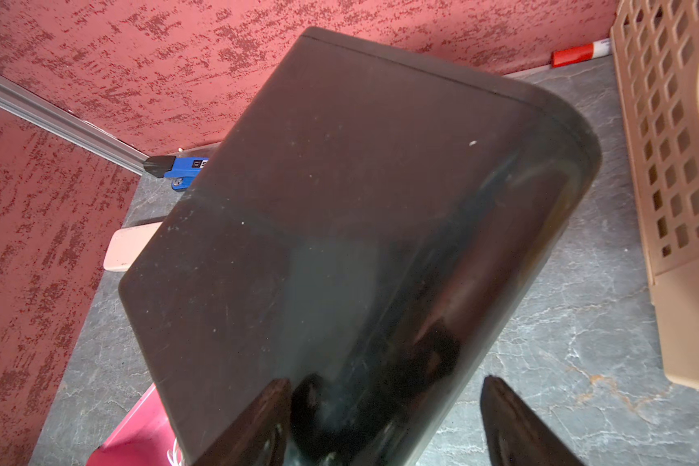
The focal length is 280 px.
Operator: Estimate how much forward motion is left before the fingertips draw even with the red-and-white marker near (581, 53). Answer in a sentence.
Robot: The axial distance from the jaws to the red-and-white marker near (581, 53) is 291 mm.
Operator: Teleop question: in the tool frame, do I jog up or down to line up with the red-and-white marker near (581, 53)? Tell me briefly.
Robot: It's up in the gripper's frame.
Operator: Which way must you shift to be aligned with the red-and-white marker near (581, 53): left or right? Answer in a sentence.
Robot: The lateral correction needed for the red-and-white marker near (581, 53) is to the right.
